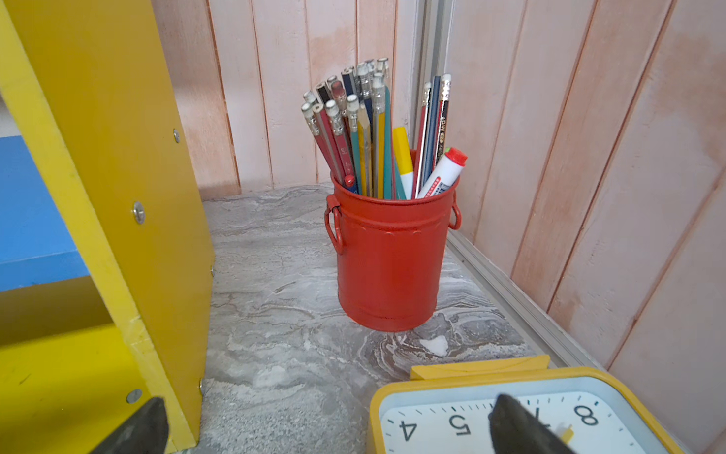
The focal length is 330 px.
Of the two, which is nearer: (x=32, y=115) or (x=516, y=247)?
(x=32, y=115)

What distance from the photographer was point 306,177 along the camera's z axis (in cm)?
51.5

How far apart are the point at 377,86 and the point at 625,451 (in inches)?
8.85

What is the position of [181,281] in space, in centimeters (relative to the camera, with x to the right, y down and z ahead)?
(-12.6, 3.5, 21.7)

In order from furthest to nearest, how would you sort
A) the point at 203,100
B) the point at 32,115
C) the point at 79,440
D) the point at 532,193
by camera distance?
the point at 203,100
the point at 532,193
the point at 79,440
the point at 32,115

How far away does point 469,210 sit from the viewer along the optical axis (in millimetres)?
475

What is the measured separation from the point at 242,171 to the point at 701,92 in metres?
0.468

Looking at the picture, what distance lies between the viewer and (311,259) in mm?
360

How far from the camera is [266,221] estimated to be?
0.425 metres

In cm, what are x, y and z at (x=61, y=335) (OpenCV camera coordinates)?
(-25.2, 8.4, 25.0)

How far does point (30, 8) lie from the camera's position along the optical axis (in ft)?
0.318

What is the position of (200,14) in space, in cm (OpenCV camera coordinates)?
(-20.0, -24.2, 38.5)

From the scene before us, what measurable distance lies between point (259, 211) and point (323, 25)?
9.63 inches

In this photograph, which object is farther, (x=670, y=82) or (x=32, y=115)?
(x=670, y=82)

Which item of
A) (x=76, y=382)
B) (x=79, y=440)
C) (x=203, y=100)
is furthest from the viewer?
(x=203, y=100)

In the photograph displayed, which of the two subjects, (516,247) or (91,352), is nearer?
(91,352)

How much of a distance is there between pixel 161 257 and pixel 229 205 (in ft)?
0.957

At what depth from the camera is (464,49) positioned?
1.426 feet

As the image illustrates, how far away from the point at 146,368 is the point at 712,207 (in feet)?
1.165

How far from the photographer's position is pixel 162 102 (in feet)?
0.778

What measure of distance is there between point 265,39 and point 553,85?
1.095 feet

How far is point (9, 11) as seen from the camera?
0.087 meters

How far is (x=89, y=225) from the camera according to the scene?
0.119 m
